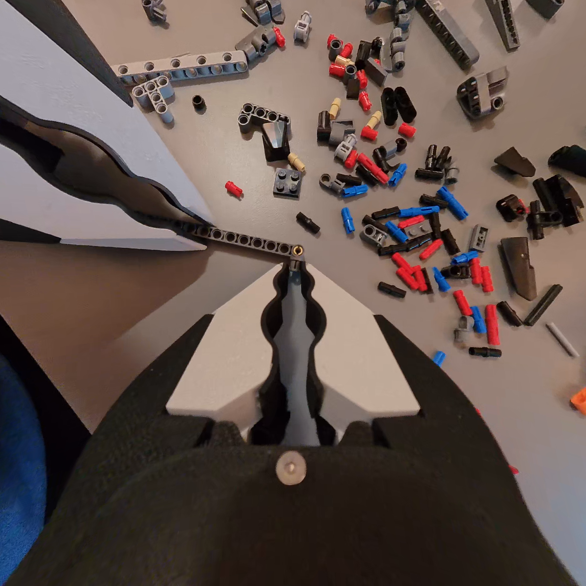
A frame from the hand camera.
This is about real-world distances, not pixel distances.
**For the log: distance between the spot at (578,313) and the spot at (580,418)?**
61 mm.

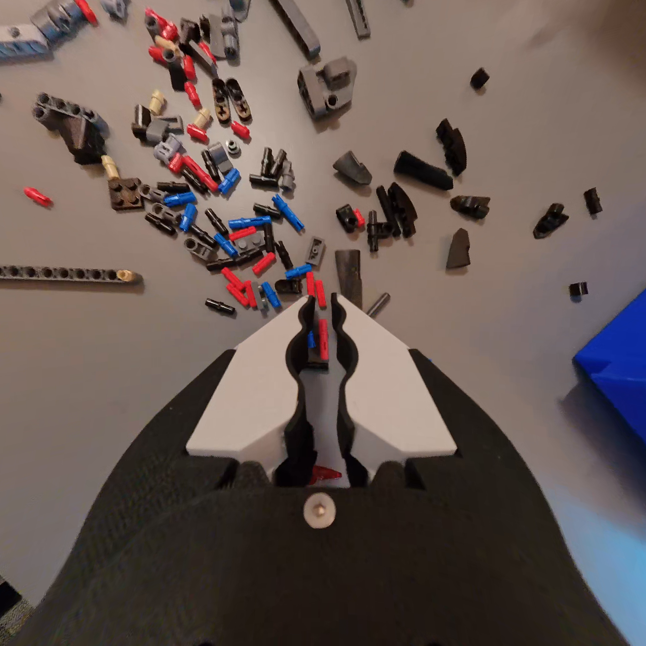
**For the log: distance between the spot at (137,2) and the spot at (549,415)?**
351 mm.

